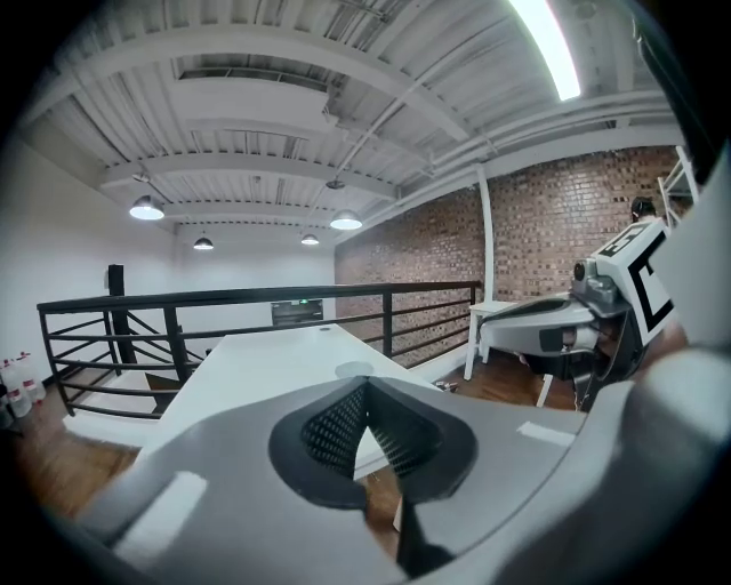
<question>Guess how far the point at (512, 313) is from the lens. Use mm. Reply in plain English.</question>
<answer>The camera sees the point at (512, 313) at a depth of 141 millimetres.</answer>
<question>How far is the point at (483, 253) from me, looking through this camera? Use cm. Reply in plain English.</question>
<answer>The distance from the camera to the point at (483, 253) is 205.1 centimetres.</answer>
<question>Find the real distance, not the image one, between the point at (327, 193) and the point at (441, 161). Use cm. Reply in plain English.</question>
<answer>From the point at (327, 193) to the point at (441, 161) it is 253.4 centimetres.</answer>
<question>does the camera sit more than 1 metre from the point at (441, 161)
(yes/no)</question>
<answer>yes</answer>
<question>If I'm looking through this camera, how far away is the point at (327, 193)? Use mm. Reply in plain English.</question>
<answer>The distance from the camera to the point at (327, 193) is 3613 millimetres.</answer>
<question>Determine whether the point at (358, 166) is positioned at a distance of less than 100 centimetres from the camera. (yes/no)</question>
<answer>no</answer>
